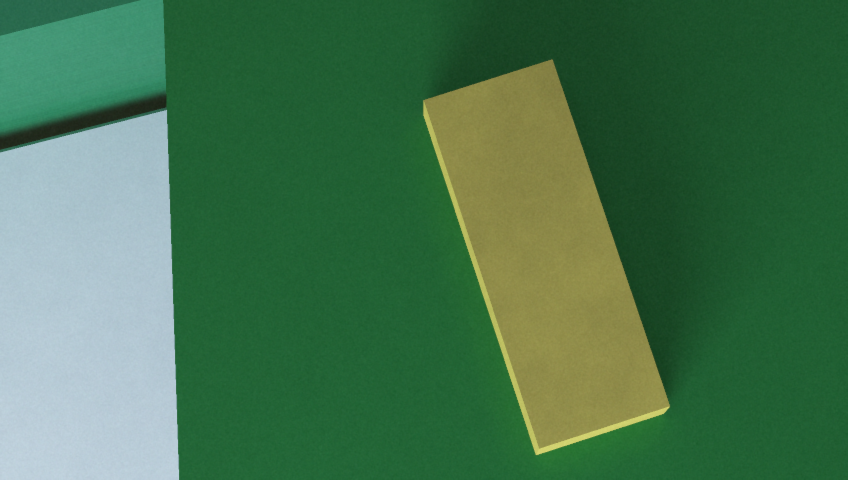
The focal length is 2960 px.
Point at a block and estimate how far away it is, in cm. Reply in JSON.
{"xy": [544, 257], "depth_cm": 115.2}
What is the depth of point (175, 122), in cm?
119.0
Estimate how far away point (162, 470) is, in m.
1.655
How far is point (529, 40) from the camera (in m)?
1.195
